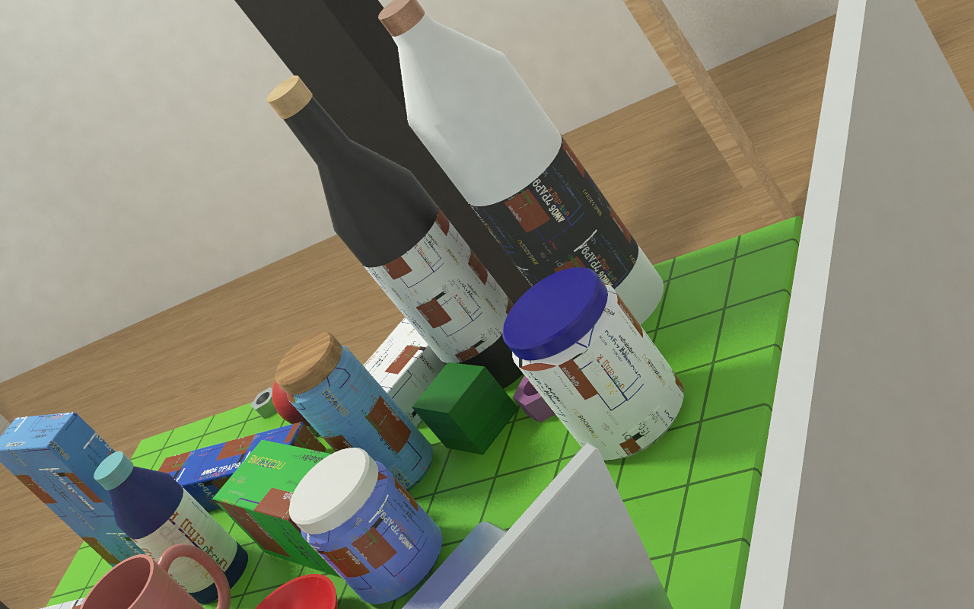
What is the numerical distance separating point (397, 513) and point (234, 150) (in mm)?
3110

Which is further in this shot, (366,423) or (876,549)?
(366,423)

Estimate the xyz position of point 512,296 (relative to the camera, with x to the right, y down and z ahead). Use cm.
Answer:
(4.8, -1.5, 282.8)

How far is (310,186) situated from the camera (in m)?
4.10

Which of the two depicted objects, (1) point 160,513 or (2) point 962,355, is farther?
(1) point 160,513

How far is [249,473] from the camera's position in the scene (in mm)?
1219

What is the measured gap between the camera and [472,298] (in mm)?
1196

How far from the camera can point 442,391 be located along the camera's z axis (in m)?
1.18

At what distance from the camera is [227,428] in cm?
147.6

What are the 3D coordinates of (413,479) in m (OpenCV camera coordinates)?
(-0.058, 0.138, 1.192)

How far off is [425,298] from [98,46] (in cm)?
299.9

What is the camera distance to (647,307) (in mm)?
1183

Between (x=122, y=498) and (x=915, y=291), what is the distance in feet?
2.17

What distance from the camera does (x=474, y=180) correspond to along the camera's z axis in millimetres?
1113

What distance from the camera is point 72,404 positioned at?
14.431 feet

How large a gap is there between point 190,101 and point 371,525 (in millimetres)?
3095

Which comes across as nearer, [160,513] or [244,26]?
[160,513]
